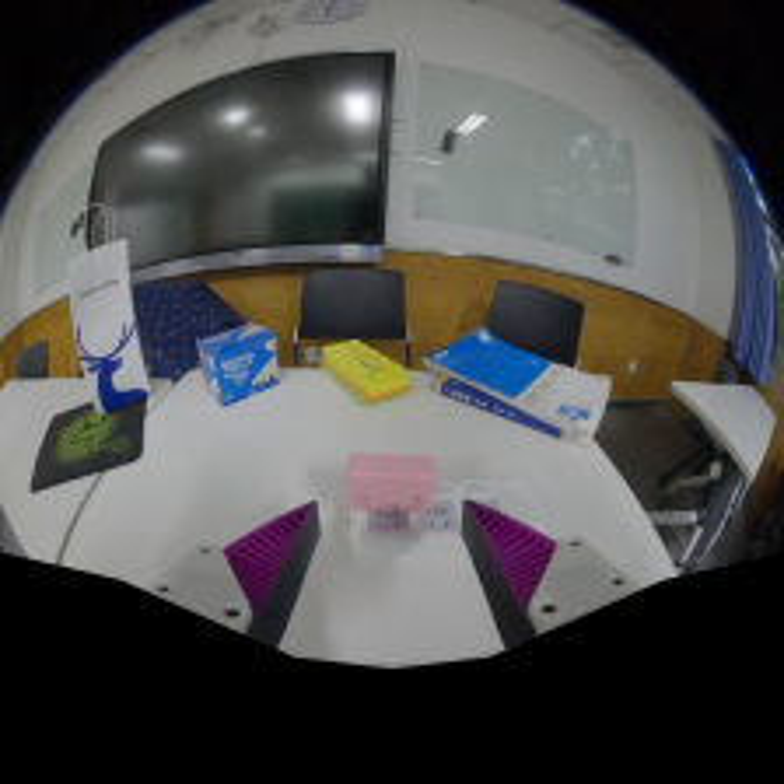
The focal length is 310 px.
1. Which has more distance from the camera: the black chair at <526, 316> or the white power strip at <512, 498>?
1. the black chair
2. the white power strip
1
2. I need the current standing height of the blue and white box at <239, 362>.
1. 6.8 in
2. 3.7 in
2
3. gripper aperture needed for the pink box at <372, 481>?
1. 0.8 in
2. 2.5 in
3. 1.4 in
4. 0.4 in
2
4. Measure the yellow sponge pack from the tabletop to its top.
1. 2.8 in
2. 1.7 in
2
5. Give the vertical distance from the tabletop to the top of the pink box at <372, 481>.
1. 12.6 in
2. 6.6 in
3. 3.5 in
3
